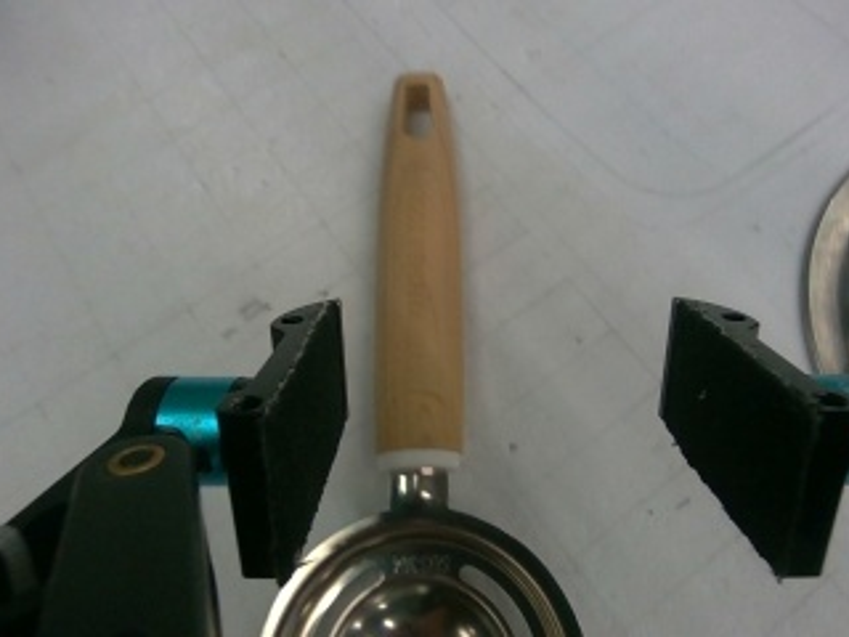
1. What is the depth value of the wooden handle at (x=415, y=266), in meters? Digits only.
0.150
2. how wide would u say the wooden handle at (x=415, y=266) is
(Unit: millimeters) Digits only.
22
